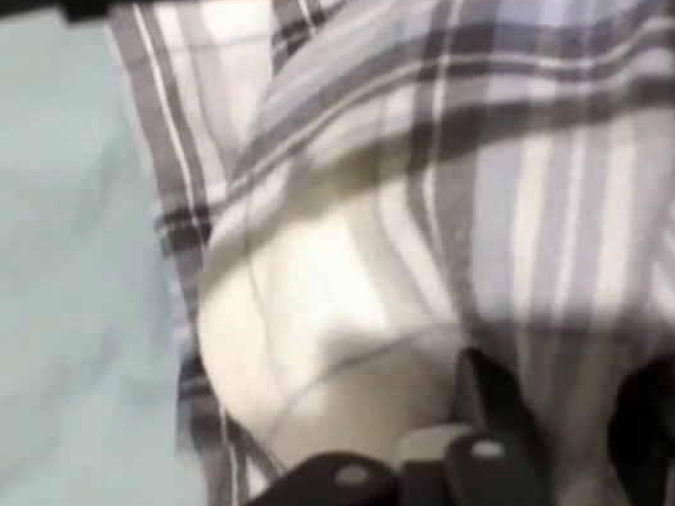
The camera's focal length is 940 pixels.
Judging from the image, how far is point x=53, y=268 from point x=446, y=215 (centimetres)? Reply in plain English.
A string stretched from point x=53, y=268 to point x=446, y=215 would measure 18.9 cm.

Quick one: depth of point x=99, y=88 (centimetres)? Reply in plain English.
The camera is separated from point x=99, y=88 by 31.0 cm.

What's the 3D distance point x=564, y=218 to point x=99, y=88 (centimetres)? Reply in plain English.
The 3D distance between point x=564, y=218 and point x=99, y=88 comes to 20.2 cm.

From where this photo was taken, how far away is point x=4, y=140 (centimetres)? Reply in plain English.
The z-distance from the camera to point x=4, y=140 is 31.2 cm.

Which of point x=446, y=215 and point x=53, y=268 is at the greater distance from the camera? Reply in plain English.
Comparing how far point x=446, y=215 and point x=53, y=268 are from the camera, the farther is point x=53, y=268.

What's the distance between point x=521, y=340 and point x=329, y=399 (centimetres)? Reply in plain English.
Taking depth into account, point x=521, y=340 and point x=329, y=399 are 3.5 cm apart.

